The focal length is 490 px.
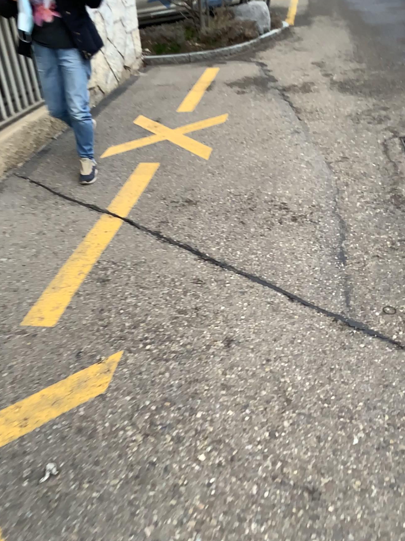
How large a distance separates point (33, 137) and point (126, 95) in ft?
4.93

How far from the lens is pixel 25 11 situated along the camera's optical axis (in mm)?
2831

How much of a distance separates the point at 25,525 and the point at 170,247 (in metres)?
1.44

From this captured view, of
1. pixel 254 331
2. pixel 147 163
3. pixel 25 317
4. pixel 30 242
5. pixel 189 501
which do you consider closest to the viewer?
pixel 189 501

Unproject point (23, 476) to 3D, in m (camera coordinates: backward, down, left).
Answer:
(-1.42, 0.60, 0.52)

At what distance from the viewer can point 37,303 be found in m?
2.12

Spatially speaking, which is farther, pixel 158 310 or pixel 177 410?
pixel 158 310

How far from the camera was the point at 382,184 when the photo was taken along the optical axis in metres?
2.93

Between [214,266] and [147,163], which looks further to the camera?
[147,163]

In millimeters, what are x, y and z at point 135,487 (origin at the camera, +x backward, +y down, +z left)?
(-1370, 608, 187)

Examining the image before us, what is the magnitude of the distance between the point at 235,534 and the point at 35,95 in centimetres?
362

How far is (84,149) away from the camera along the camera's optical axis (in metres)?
3.19

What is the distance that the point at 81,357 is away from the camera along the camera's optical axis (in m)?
1.83

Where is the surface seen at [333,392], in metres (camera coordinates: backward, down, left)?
(-1.63, 0.40, -0.43)

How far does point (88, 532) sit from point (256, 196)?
6.82ft

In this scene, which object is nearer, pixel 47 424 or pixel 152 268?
pixel 47 424

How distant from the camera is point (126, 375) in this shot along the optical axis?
1738 millimetres

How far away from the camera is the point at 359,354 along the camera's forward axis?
177cm

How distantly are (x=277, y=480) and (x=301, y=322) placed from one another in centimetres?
72

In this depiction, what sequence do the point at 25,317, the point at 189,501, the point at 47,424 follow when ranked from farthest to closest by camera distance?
the point at 25,317 → the point at 47,424 → the point at 189,501

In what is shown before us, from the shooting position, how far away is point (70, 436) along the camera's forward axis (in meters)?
1.53

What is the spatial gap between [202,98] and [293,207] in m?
2.37

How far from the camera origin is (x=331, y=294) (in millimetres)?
2084
